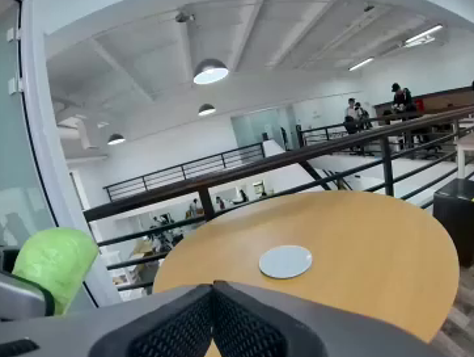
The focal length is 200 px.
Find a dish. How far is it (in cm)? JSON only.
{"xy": [287, 263], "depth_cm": 52.7}
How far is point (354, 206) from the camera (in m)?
0.722
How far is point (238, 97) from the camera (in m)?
6.272
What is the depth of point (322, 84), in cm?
638.6
